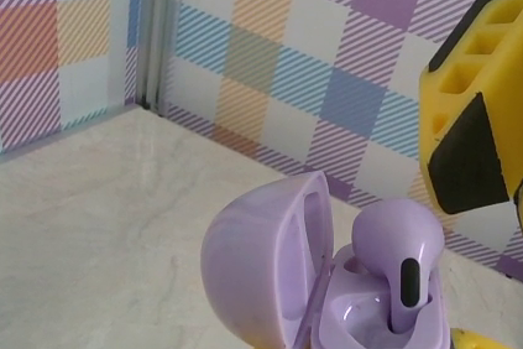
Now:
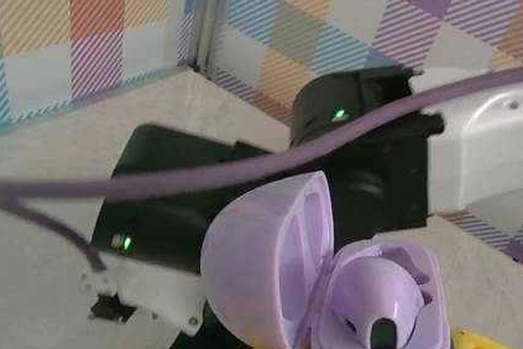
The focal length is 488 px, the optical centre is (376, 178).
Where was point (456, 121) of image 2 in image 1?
hidden
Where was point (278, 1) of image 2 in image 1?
[230, 27]
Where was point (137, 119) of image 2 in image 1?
[81, 165]
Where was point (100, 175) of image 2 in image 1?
[39, 231]
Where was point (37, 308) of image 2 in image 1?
out of view
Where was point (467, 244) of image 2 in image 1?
[458, 265]
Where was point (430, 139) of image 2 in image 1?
hidden
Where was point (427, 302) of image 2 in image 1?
on the gripper
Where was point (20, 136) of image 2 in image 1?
out of view
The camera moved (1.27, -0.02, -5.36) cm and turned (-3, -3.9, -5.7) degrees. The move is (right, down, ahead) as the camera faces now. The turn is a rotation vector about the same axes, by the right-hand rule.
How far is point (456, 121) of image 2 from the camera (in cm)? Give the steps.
Same point in image 1: hidden, so can't triangulate
Depth by eye ≈ 21.4 cm
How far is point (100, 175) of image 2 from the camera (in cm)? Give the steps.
Same point in image 1: (39, 231)
Lens distortion: small
Corrected for the turn = (39, 231) rotated by (3, 3.9, 5.7) degrees = (84, 173)
Parallax in x = 84 − 100 = -16 px
Pixels from centre = 84 − 376 = -292 px
Depth = (focal length × move right − pixels from centre × move ahead) ÷ parallax = (488 × 1.27 − (-292) × (-5.36)) ÷ (-16) = (619.76 − 1565.12) ÷ (-16) = -945.36 ÷ (-16) = 59.1 cm
